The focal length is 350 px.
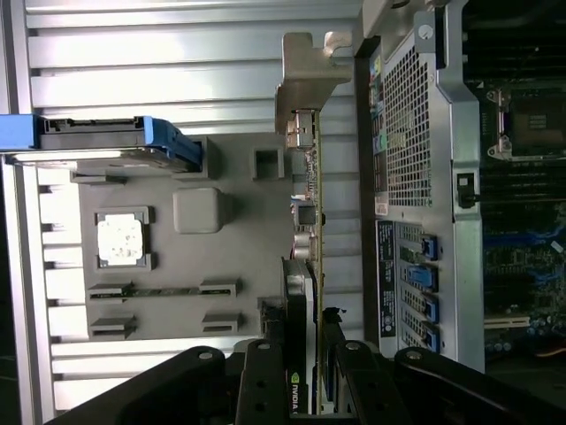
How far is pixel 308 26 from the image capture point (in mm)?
356

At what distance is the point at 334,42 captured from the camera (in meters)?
0.116

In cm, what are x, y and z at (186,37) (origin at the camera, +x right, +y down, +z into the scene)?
(-9.9, -18.5, 35.7)

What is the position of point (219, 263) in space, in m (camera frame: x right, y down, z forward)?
(-0.064, 0.048, 0.361)

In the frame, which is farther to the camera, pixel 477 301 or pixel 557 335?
pixel 557 335

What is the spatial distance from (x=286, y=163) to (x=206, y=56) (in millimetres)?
139

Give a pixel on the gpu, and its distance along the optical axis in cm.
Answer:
(312, 204), 15.1 cm

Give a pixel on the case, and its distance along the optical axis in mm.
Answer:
(407, 134), 261 mm

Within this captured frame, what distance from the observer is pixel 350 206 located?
0.365 m

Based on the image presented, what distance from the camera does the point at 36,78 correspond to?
0.361 m

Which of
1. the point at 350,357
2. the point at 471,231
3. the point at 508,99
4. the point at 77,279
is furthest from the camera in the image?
the point at 77,279

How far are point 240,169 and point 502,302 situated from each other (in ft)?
0.982

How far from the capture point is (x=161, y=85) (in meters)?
0.359

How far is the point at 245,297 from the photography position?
363mm

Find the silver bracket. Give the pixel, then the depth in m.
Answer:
(305, 84), 0.120 m

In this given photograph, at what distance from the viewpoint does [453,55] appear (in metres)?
0.207

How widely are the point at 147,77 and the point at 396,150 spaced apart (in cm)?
26.2

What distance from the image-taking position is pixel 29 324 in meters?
0.370

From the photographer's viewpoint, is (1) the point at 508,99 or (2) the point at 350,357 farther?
(1) the point at 508,99

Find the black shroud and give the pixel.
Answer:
(299, 300)

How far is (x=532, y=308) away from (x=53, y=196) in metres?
0.511
